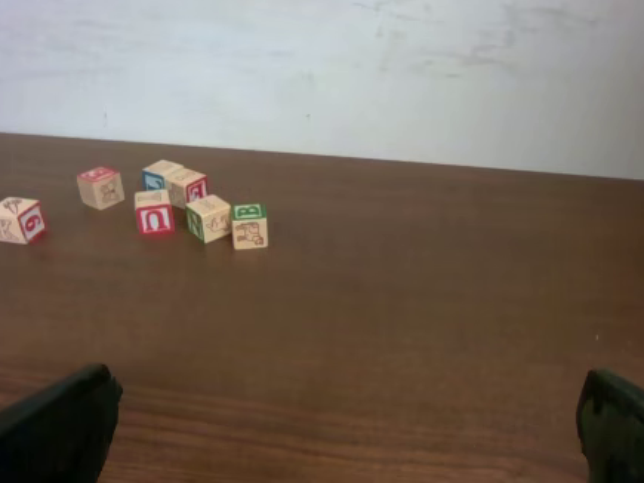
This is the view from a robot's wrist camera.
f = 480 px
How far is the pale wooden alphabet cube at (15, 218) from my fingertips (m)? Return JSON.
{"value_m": 0.420}
